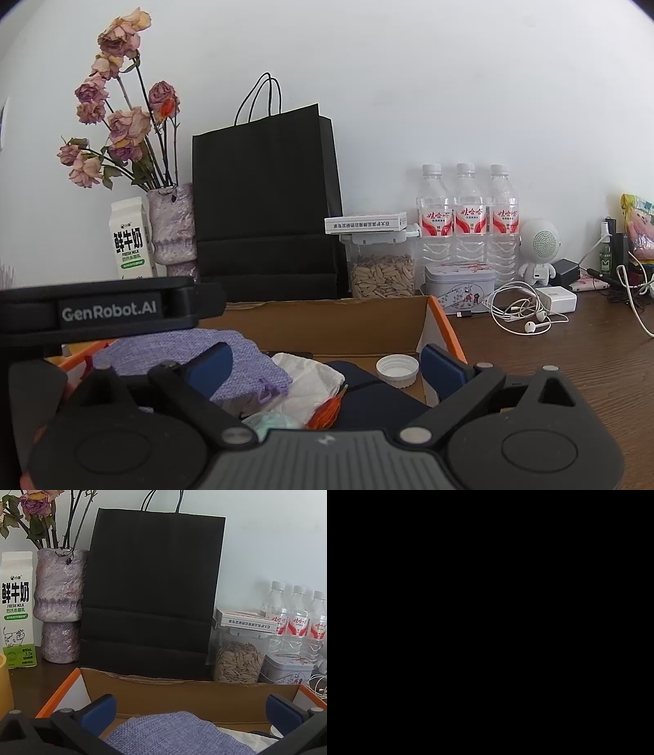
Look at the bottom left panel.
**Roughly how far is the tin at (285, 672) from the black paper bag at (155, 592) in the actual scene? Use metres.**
Around 0.306 m.

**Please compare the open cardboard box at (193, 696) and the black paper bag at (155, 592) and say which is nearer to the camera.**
The open cardboard box.

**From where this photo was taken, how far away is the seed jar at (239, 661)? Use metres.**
Around 0.441 m.

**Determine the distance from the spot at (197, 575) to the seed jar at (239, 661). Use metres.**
Around 0.186 m.

